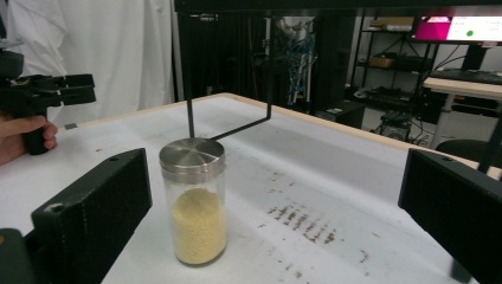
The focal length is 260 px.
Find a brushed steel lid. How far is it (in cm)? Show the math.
Position in the image: (192, 156)
Edge pixels: (160, 160), (224, 160)
Span in pixels = 224 - 160 = 64 px
Real span ~ 4.5 cm
Depth = focal length * real span / span in pixels = 260 * 4.5 / 64 = 18.3 cm
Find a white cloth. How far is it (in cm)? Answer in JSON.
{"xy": [103, 38], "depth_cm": 152.6}
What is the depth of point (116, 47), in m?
1.572
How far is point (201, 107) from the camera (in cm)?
62.3
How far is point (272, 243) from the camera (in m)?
0.244
